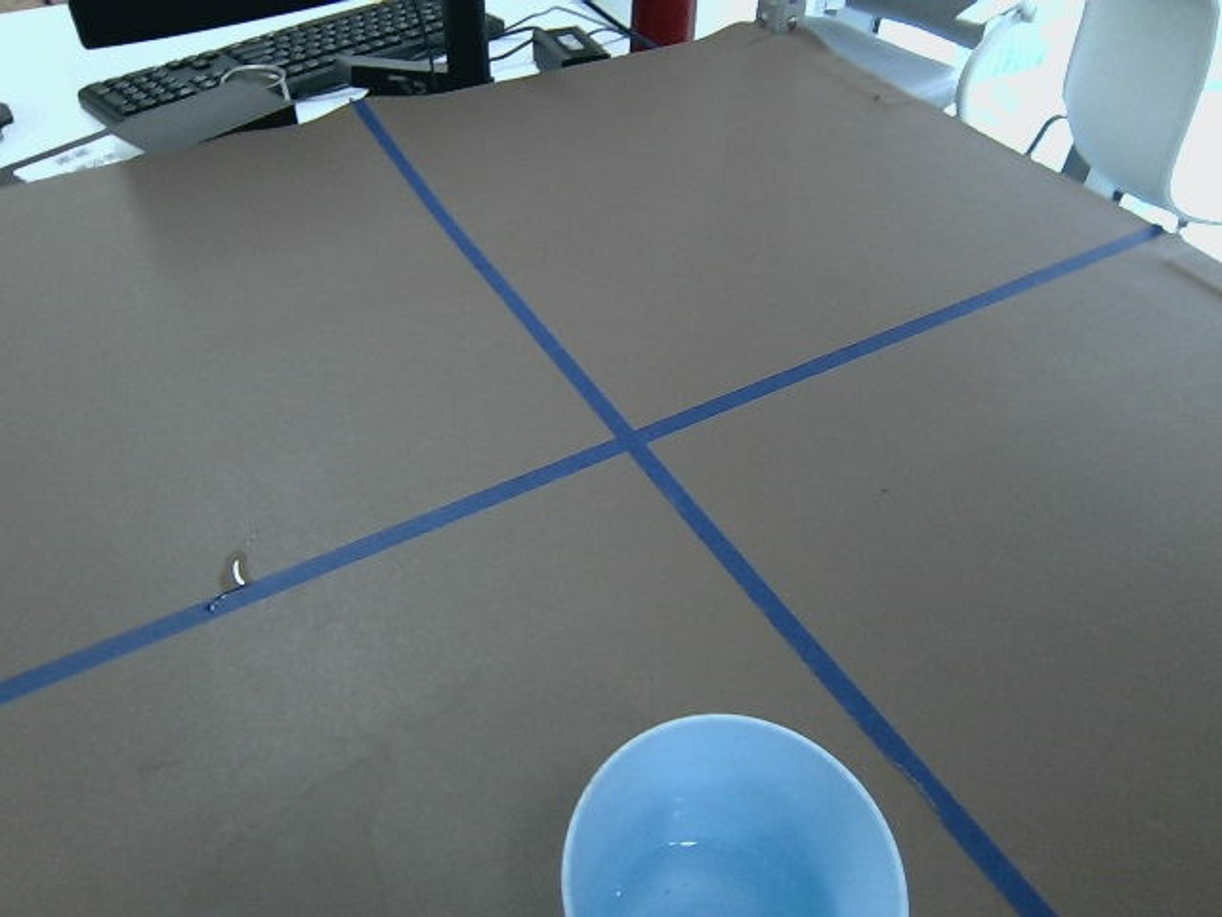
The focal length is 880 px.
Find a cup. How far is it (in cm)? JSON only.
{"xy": [722, 816], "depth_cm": 25.4}
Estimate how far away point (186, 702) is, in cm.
32.0
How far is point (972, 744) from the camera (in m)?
0.315
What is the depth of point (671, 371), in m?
0.462
